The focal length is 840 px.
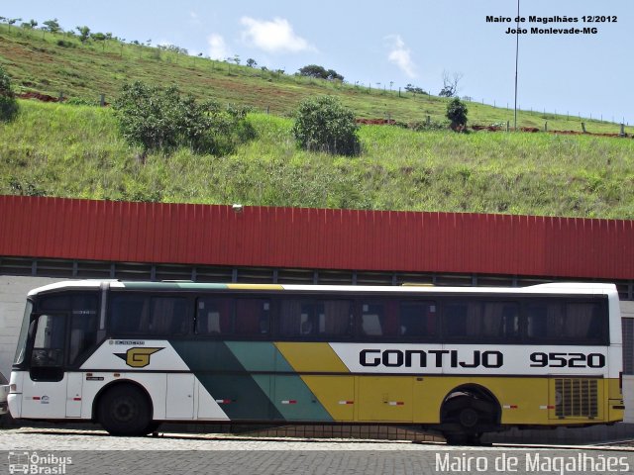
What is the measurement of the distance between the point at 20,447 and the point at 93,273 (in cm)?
1016

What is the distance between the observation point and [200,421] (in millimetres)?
18641

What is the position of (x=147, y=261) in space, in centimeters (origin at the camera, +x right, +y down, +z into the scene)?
(-482, 69, 2384)

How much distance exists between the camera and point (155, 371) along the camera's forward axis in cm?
1859

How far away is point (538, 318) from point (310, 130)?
3394 centimetres

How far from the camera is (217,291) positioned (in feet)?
62.1

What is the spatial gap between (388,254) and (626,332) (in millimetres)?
7332

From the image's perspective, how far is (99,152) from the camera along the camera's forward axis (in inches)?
1812

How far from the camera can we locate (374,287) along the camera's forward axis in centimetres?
1930

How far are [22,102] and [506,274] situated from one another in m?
38.5

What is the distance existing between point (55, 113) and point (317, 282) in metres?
33.3

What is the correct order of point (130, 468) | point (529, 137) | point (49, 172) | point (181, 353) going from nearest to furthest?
point (130, 468) → point (181, 353) → point (49, 172) → point (529, 137)

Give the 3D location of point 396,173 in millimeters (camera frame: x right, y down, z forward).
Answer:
(4406, -3530, 46438)

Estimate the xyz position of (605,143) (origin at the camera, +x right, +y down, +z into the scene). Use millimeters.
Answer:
(19444, -6303, 56594)

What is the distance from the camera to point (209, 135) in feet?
163

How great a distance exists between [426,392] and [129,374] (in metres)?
6.59

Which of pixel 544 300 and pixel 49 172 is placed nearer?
pixel 544 300

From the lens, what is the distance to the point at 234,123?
51.8m

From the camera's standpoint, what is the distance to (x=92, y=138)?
160 ft

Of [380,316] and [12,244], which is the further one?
[12,244]

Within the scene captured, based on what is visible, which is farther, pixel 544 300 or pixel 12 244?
pixel 12 244

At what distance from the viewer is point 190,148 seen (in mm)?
47719

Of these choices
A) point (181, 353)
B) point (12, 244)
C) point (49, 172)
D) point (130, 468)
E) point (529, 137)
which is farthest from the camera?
point (529, 137)
